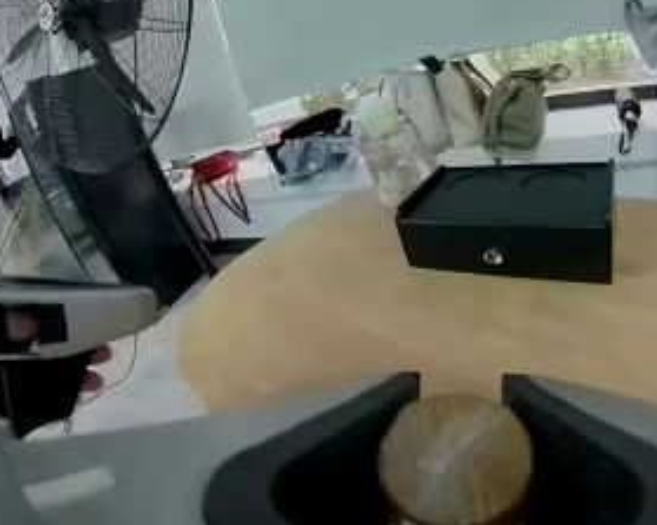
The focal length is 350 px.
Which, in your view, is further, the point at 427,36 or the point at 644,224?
the point at 427,36

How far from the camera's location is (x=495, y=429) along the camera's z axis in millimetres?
75

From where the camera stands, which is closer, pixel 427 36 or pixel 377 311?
pixel 377 311

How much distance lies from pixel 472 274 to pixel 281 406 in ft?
1.129

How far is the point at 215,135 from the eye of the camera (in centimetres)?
171.5

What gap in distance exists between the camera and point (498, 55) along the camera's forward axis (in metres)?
0.910

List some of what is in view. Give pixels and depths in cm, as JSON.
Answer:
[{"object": "round wooden lid", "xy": [453, 460], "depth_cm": 7.4}]

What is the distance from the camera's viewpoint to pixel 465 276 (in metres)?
0.386

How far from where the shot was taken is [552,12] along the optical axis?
0.730 meters

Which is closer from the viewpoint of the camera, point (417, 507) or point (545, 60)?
point (417, 507)

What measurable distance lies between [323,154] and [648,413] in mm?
1191

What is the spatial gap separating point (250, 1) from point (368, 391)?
1.531 m

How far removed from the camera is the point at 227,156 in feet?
5.511

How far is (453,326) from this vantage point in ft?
1.111

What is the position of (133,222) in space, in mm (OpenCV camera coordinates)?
(-847, -147, 1574)

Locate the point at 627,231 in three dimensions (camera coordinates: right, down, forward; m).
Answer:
(0.335, -0.025, 0.310)

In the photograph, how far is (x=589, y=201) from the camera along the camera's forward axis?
288mm

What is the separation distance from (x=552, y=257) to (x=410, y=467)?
0.303m
